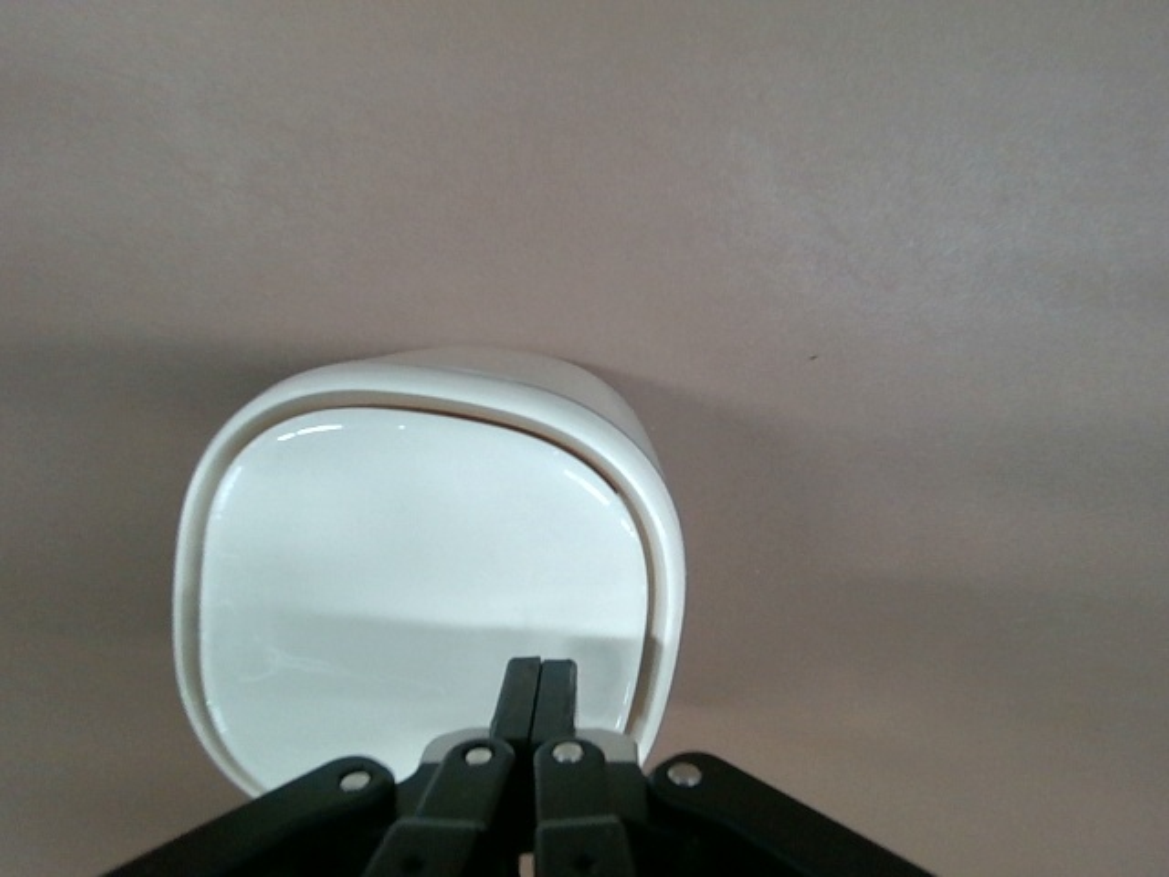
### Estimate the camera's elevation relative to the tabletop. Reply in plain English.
The lens's height over the tabletop is 0.281 metres.

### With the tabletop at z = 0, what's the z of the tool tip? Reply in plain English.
To bring its tips level with the tabletop, the hand must descend 0.143 metres.

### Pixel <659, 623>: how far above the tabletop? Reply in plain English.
Relative to the tabletop, the height of pixel <659, 623> is 0.113 metres.

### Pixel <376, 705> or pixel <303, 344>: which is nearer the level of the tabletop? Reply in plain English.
Of pixel <376, 705> and pixel <303, 344>, pixel <303, 344> is lower.

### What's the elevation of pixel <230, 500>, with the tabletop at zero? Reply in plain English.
Relative to the tabletop, the height of pixel <230, 500> is 0.117 metres.

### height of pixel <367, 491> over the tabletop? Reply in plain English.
Pixel <367, 491> is 0.116 metres above the tabletop.

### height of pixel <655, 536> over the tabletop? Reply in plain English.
Pixel <655, 536> is 0.114 metres above the tabletop.

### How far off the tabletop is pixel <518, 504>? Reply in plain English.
Pixel <518, 504> is 0.116 metres above the tabletop.

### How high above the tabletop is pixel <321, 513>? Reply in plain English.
Pixel <321, 513> is 0.116 metres above the tabletop.

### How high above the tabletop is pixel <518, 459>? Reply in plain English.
Relative to the tabletop, the height of pixel <518, 459> is 0.117 metres.

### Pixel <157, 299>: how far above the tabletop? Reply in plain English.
Measured up from the tabletop, pixel <157, 299> is at 0.000 metres.

